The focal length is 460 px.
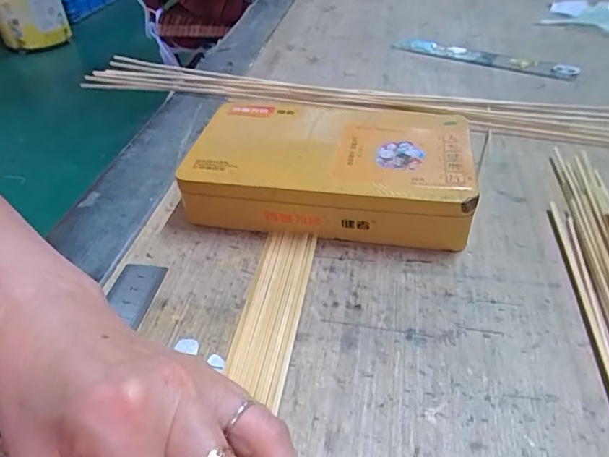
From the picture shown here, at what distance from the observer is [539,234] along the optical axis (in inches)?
11.31

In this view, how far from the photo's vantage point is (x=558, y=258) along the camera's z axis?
272 millimetres

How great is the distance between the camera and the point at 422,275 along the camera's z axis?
0.269 m

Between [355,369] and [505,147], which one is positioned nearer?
[355,369]

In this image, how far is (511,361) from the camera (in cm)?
22.4

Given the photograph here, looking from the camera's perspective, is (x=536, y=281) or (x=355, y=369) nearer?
(x=355, y=369)

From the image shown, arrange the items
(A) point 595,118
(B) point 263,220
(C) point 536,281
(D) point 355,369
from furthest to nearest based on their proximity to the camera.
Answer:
(A) point 595,118 > (B) point 263,220 > (C) point 536,281 > (D) point 355,369

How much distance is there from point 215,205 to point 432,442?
0.597ft

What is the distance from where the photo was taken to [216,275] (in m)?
0.277

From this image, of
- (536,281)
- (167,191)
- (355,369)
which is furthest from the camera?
(167,191)

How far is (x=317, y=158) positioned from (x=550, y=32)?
0.435m

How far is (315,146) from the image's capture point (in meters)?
0.308

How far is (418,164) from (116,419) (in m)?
0.216

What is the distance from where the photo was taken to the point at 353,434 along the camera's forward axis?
0.201 meters

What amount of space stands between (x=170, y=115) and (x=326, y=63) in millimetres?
180

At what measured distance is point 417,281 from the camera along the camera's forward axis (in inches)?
10.49

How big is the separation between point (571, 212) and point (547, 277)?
0.060 metres

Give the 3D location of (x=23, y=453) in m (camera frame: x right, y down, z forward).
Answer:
(-0.101, 0.081, 0.167)

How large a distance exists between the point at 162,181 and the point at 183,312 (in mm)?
128

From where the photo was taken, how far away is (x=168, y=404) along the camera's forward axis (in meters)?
0.161

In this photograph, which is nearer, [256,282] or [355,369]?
[355,369]

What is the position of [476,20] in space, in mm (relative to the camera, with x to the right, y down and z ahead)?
(219, -264, 590)

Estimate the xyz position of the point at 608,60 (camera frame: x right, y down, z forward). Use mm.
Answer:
(326, -180, 497)
